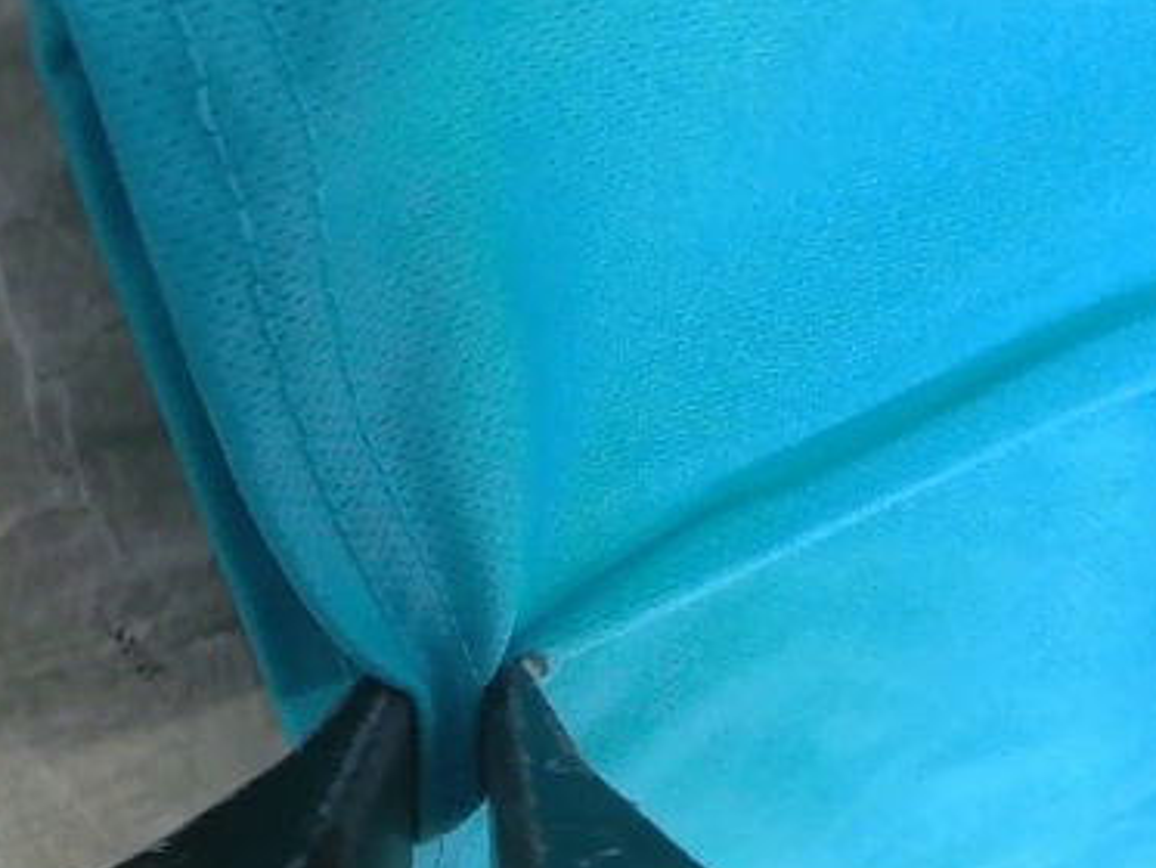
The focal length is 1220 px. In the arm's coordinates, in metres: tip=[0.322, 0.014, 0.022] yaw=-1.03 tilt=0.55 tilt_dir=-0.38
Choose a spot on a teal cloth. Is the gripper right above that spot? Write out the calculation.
Teal cloth: pixel (847, 274)
Spot straight below the gripper: (452, 688)
Gap right in the picture ≈ 0.061 m
Gap up in the picture ≈ 0.040 m
Picture right, in the arm's axes = (cos(yaw), sin(yaw)) = (cos(-1.03), sin(-1.03)) = (0.515, -0.857)
Picture up, in the arm's axes = (-sin(yaw), cos(yaw)) = (0.857, 0.515)
Move = gap right × picture right + gap up × picture up = 0.061 × (0.515, -0.857) + 0.040 × (0.857, 0.515) = (0.066, -0.032) m
Target = tip + move = (0.322, 0.014) + (0.066, -0.032) = (0.388, -0.018) m
Length of the move = √(0.066² + (-0.032)²) = 0.073 m
Lined up (within 0.02 m)? 0.073 ≥ 0.02, so no
